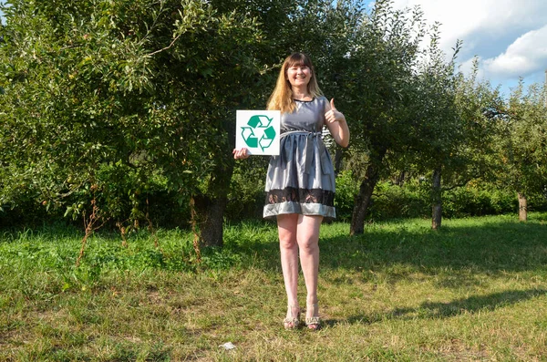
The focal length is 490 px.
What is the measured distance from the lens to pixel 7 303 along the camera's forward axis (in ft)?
14.0

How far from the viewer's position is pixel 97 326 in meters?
3.82

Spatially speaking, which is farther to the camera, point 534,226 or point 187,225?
point 534,226

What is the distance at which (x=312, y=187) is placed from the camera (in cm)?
387

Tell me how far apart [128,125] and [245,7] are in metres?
2.59

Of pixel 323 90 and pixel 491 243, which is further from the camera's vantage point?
pixel 491 243

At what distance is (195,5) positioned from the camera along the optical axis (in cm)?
479

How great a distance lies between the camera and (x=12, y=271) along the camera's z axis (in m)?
5.39

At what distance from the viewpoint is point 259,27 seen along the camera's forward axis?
660 cm

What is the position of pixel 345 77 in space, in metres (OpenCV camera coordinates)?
(1.05, -1.52, 7.11)

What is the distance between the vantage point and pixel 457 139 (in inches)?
369

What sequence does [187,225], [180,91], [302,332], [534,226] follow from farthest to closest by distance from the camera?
1. [534,226]
2. [187,225]
3. [180,91]
4. [302,332]

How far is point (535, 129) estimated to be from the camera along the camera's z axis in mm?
15656

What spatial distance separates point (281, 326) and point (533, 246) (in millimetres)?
7701

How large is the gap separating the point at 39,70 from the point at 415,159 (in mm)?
6699

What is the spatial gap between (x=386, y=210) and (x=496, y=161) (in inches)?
160

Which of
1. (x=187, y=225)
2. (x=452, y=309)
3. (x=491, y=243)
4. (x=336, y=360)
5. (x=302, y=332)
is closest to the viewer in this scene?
(x=336, y=360)

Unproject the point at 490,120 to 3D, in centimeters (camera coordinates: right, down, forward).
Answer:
(617, -171, 1380)

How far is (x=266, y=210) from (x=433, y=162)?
6171 mm

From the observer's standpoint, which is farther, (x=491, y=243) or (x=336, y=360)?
(x=491, y=243)

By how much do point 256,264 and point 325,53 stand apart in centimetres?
326

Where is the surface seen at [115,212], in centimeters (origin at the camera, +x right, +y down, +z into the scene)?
(-205, 41, 632)

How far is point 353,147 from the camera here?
841 cm
